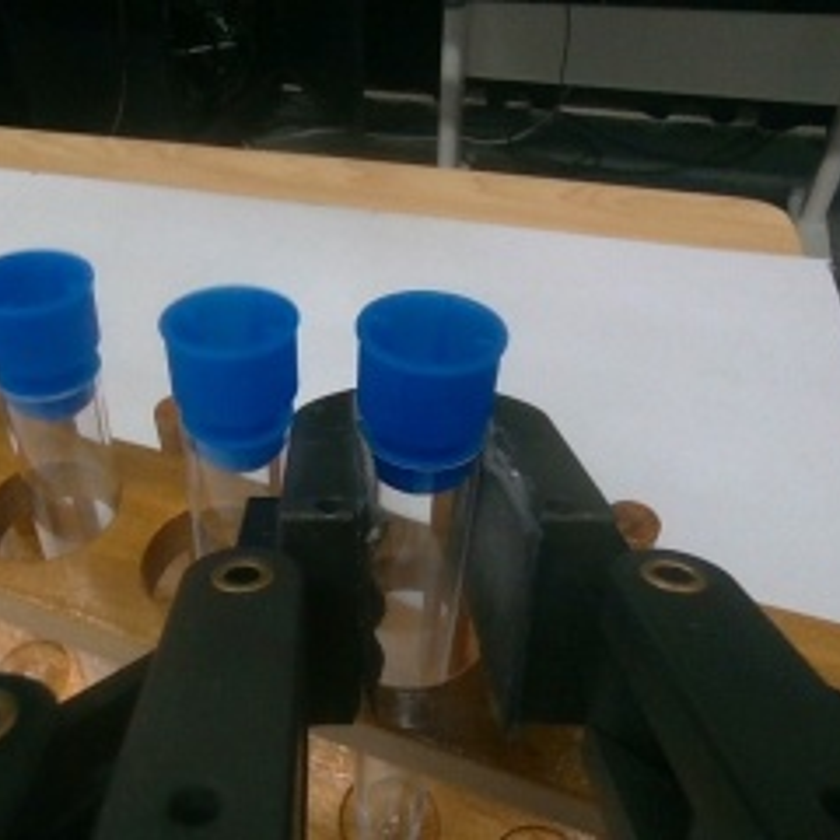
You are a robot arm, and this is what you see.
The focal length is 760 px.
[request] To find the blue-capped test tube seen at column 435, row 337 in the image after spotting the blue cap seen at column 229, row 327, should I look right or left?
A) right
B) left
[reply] A
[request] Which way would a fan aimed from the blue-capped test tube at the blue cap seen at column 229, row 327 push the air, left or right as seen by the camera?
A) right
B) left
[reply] B
